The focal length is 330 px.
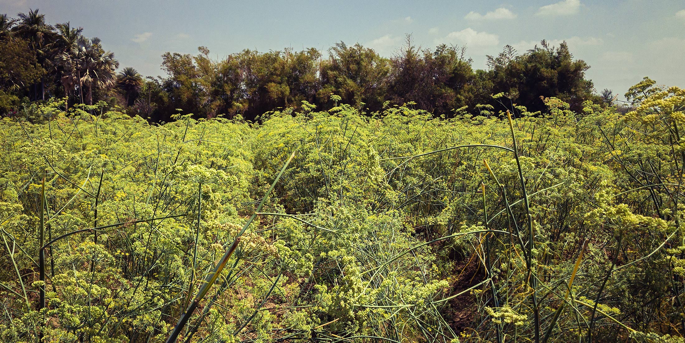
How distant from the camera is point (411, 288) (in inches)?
83.1

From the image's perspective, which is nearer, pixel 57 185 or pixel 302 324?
pixel 302 324

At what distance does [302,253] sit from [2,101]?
940 inches

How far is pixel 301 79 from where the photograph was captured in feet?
69.5

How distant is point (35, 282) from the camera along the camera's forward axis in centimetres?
183

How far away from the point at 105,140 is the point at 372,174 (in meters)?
6.36

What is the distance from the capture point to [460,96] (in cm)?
1830

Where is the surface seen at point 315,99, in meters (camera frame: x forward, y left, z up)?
(21.31, 1.74, 4.59)

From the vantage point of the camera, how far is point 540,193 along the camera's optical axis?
306 centimetres

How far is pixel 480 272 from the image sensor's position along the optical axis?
3.90 meters

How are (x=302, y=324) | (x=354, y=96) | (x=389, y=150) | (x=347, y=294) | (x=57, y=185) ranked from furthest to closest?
(x=354, y=96) > (x=389, y=150) > (x=57, y=185) > (x=302, y=324) > (x=347, y=294)

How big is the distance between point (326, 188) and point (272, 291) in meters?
2.22

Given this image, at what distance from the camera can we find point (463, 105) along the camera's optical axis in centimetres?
1803

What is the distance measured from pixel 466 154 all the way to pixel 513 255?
8.02ft

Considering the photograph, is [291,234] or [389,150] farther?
[389,150]

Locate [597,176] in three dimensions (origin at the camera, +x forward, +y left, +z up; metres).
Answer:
(3.63, -2.78, -0.06)

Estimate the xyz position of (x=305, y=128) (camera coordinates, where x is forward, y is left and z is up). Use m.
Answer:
(5.92, 0.65, 0.77)

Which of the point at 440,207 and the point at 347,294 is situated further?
the point at 440,207

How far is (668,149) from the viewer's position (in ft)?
9.18

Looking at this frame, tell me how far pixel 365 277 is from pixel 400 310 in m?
0.50

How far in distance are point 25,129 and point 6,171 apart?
247 centimetres

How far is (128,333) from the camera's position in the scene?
2762mm

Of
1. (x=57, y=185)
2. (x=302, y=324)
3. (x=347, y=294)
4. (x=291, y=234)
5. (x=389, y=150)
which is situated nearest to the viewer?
(x=347, y=294)
